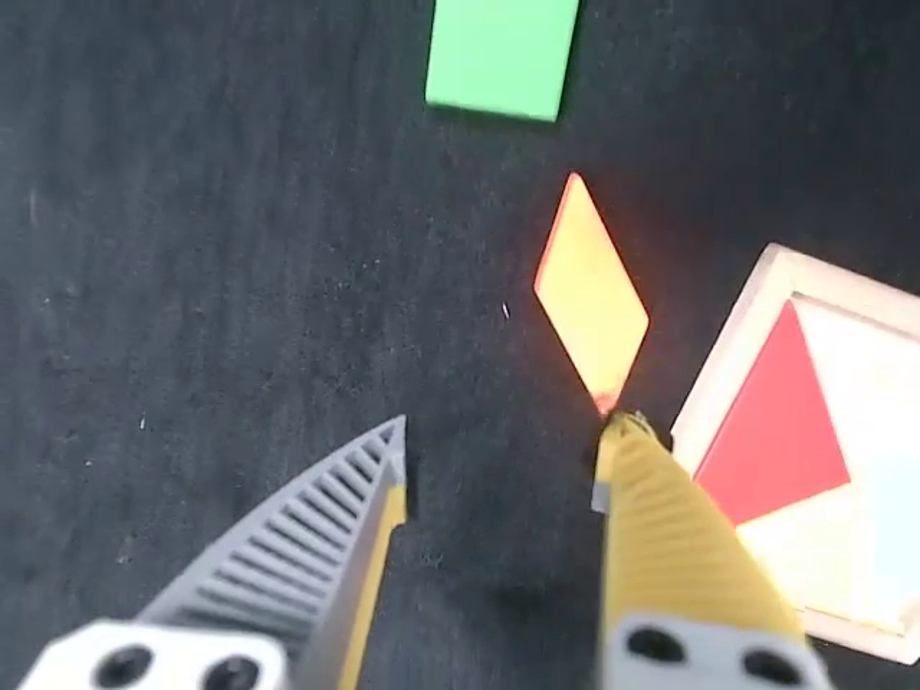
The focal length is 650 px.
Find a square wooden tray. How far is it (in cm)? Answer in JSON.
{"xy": [726, 347], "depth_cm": 19.6}
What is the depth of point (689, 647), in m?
0.07
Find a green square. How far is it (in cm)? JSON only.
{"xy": [503, 55], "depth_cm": 16.2}
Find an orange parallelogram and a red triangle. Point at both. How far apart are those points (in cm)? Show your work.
Orange parallelogram: pixel (590, 295), depth ≈ 18.7 cm
Red triangle: pixel (776, 417), depth ≈ 20.3 cm
Offset in the image plane ≈ 7.1 cm
Depth offset = 20.3 − 18.7 = 1.6 cm
Total distance = √(offset in the image plane² + depth offset²) = √(7.1² + 1.6²) = 7.3 cm
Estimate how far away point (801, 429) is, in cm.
20.4
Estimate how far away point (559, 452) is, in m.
0.21
